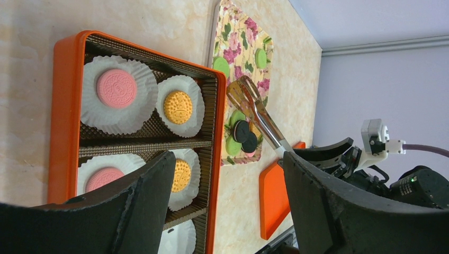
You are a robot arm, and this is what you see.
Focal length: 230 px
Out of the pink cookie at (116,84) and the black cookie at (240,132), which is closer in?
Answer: The pink cookie.
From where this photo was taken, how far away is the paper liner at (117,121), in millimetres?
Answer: 265 millimetres.
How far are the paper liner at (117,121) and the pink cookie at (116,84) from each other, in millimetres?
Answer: 43 millimetres.
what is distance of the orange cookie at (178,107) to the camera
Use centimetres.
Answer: 32.7 centimetres.
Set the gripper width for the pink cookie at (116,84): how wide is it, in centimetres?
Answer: 4.4 centimetres.
